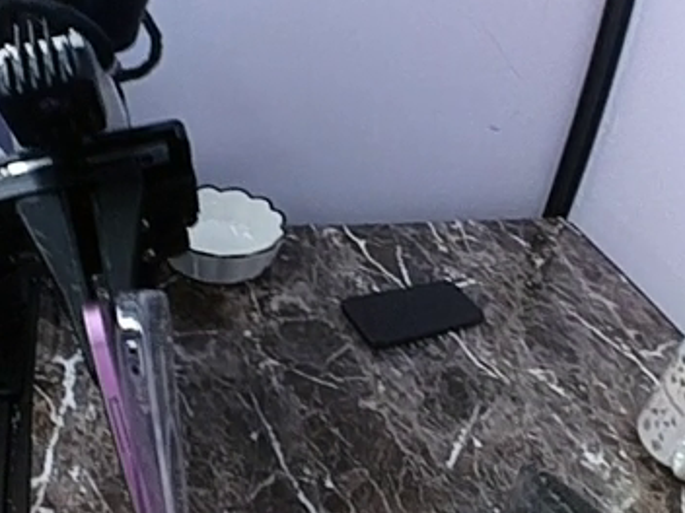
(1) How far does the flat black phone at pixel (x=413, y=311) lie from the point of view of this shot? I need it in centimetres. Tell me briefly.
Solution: Approximately 67.8 centimetres.
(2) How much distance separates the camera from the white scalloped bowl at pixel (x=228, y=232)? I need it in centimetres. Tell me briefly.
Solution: About 72.4 centimetres from the camera.
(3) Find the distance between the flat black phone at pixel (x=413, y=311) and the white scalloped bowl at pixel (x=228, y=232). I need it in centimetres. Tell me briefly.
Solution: Around 21.9 centimetres, point to point.
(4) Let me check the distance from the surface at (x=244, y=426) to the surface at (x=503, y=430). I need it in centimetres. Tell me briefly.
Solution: Approximately 22.5 centimetres.
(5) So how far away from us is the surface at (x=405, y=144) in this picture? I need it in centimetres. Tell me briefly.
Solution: Close to 84.6 centimetres.
